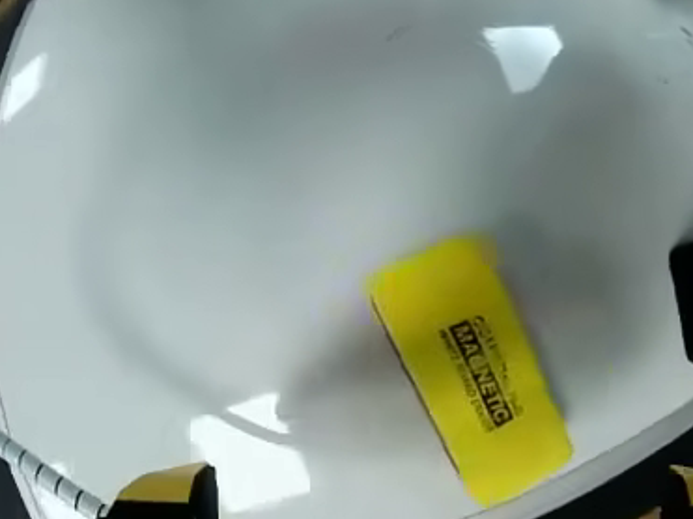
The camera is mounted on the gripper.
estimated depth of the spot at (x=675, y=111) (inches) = 7.1
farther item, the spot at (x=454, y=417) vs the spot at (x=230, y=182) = spot at (x=230, y=182)
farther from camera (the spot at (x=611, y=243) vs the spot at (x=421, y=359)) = spot at (x=611, y=243)
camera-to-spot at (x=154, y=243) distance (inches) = 7.5
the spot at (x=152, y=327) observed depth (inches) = 7.2
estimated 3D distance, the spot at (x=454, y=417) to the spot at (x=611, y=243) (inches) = 4.9
